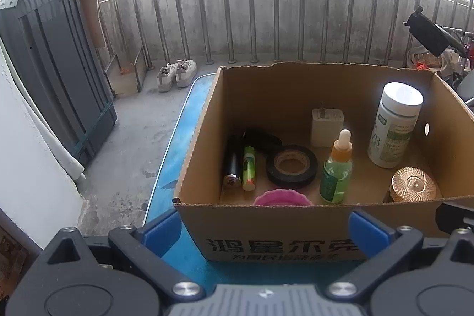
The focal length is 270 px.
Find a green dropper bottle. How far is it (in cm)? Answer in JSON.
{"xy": [336, 172], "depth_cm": 27.0}
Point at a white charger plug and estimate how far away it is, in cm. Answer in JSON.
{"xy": [327, 127], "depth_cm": 35.0}
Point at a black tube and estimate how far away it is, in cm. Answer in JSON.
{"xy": [233, 165], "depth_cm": 32.8}
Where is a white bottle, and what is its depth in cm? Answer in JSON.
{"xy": [394, 124], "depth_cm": 28.6}
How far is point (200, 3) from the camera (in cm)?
151.4
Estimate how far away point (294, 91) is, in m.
0.35
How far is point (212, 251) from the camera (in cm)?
22.5
